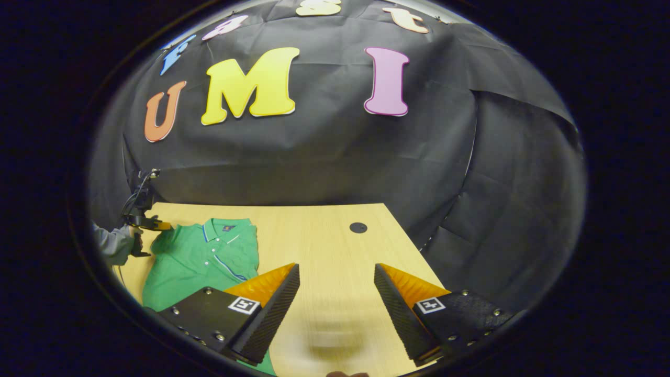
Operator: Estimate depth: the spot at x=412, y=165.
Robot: 22.4 inches.
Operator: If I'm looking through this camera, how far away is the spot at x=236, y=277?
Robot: 11.4 inches.
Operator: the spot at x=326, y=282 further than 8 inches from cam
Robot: Yes.
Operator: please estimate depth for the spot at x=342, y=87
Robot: 16.8 inches.
